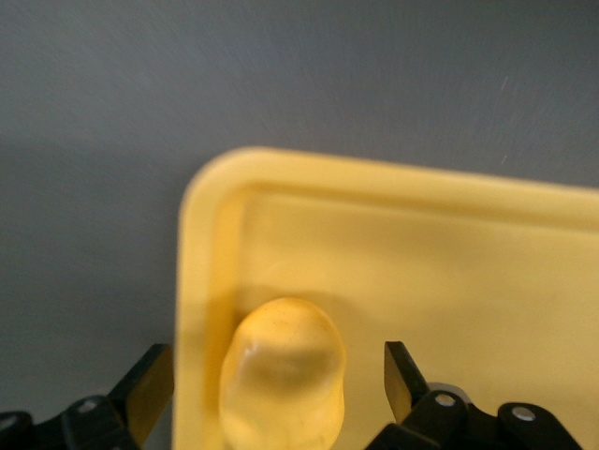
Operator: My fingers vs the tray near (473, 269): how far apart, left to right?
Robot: 0.106 m right
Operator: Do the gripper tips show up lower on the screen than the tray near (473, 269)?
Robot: yes
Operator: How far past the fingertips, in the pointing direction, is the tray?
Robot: 0.041 m
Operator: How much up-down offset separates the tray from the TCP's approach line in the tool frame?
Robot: 0.036 m up
